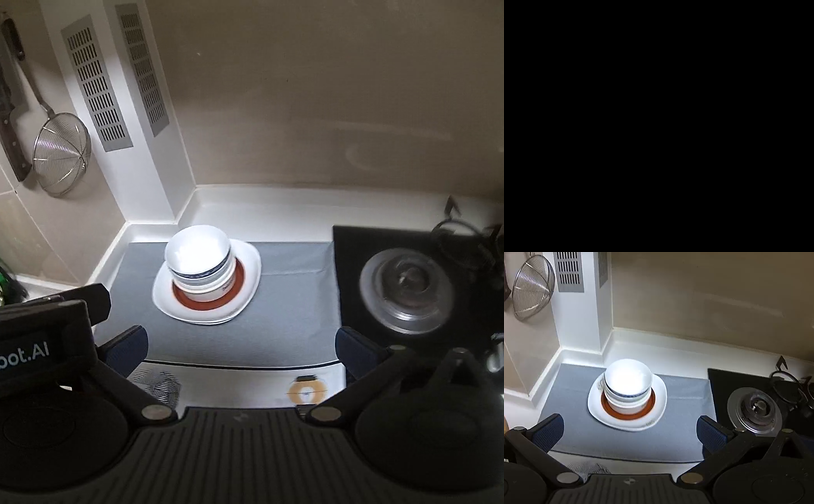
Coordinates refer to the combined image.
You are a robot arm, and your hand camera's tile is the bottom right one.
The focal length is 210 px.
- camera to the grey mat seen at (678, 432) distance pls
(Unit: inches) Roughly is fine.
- It's roughly 22in from the lens.
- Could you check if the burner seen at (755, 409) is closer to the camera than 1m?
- Yes
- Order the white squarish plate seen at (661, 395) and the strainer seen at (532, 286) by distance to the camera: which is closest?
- It looks like the strainer is nearer.
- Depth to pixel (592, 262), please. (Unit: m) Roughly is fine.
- 0.45m from the camera.
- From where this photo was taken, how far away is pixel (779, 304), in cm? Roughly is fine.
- Roughly 62cm.
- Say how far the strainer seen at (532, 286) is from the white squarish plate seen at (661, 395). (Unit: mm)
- I'd say 432mm.
